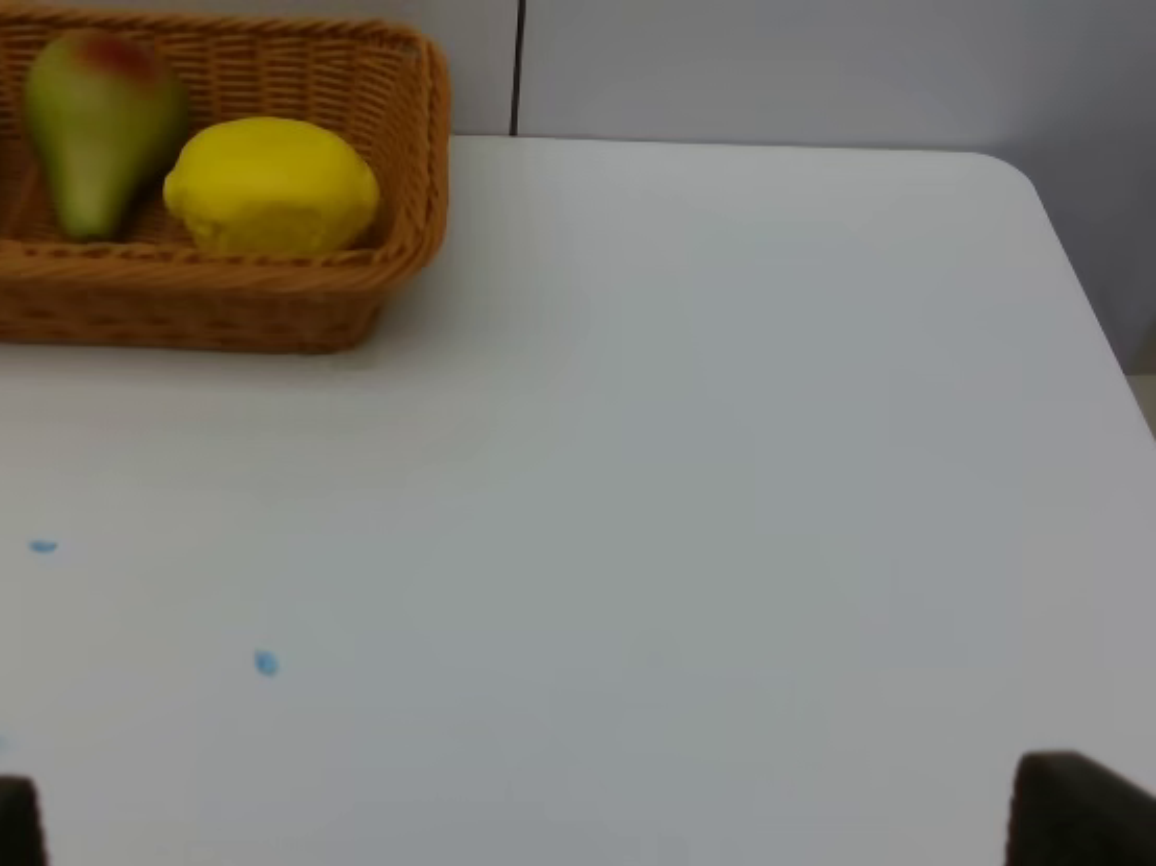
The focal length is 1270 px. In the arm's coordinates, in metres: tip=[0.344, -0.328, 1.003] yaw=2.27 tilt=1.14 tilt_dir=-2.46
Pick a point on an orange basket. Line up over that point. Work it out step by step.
Orange basket: at (134, 301)
Spot straight below the gripper: below the picture
Gap right in the picture ≈ -0.126 m
Gap up in the picture ≈ 0.348 m
Picture right, in the arm's axes = (cos(yaw), sin(yaw)) = (cos(2.27), sin(2.27)) = (-0.644, 0.765)
Picture up, in the arm's axes = (-sin(yaw), cos(yaw)) = (-0.765, -0.644)
Move = gap right × picture right + gap up × picture up = -0.126 × (-0.644, 0.765) + 0.348 × (-0.765, -0.644) = (-0.185, -0.321) m
Goal = tip + move = (0.344, -0.328) + (-0.185, -0.321) = (0.159, -0.649) m
Length of the move = √((-0.185)² + (-0.321)²) = 0.370 m
Lined up already (within 0.02 m)? 0.370 ≥ 0.02, so no
